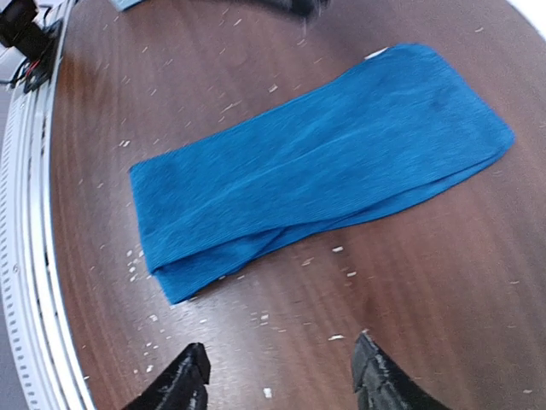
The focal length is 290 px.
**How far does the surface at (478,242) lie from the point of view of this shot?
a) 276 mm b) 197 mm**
b) 197 mm

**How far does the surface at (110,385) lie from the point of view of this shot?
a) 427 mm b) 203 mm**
b) 203 mm

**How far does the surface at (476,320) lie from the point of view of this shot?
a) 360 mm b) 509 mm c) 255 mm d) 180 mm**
d) 180 mm

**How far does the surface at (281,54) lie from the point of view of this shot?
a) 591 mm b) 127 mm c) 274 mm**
c) 274 mm

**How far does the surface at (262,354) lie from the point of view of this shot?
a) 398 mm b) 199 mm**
b) 199 mm

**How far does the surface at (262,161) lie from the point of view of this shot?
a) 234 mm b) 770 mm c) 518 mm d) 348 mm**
a) 234 mm

